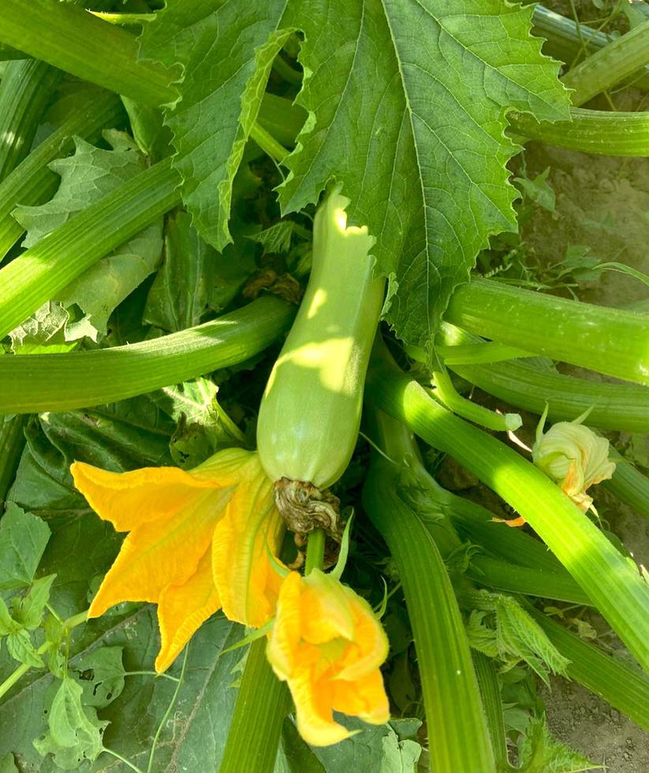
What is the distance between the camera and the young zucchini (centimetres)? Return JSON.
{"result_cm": 67.8}
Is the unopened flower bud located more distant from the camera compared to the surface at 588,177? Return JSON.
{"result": false}
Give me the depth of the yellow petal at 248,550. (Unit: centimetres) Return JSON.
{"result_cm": 62.6}
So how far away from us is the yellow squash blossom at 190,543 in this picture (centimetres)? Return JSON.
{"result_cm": 63.3}
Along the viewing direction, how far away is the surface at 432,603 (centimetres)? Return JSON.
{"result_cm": 62.5}
